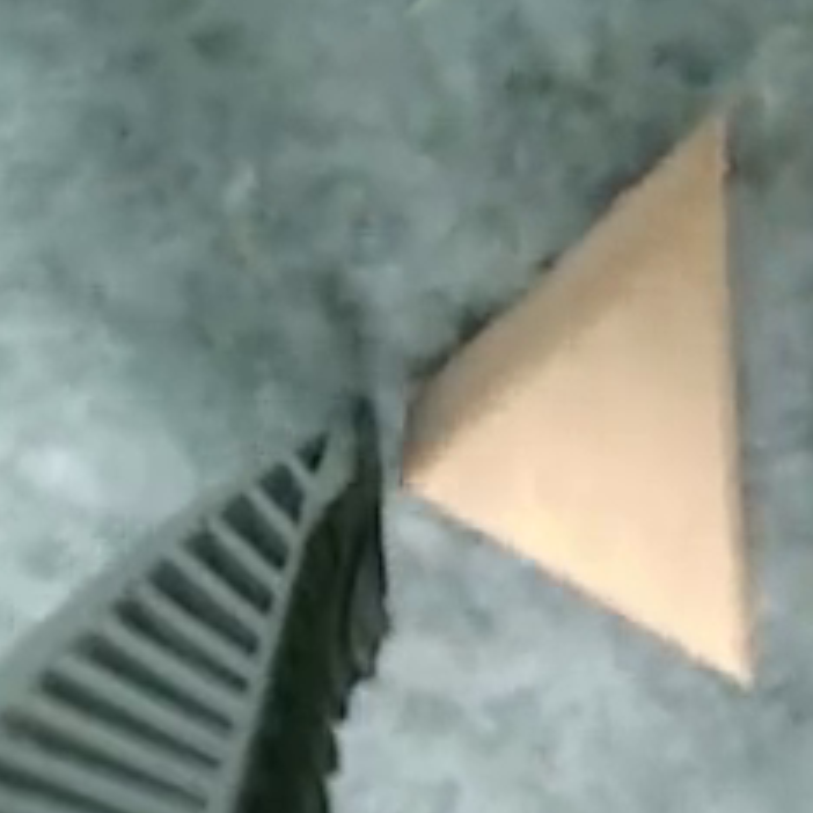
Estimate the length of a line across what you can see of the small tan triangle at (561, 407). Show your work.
Real size ~ 2.5 cm
Edge pixels: (411, 415), (734, 399)
Size in pixels = sqrt((734 - 411)**2 + (415 - 399)**2) = 323 px
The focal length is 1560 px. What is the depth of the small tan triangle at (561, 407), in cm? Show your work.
Distance = focal length * real size / size in pixels = 1560 * 2.5 / 323 = 12.1 cm
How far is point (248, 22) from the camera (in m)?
0.109
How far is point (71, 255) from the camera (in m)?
0.116
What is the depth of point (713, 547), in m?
0.121
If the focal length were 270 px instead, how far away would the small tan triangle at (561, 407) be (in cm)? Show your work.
Distance = focal length * real size / size in pixels = 270 * 2.5 / 323 = 2.1 cm
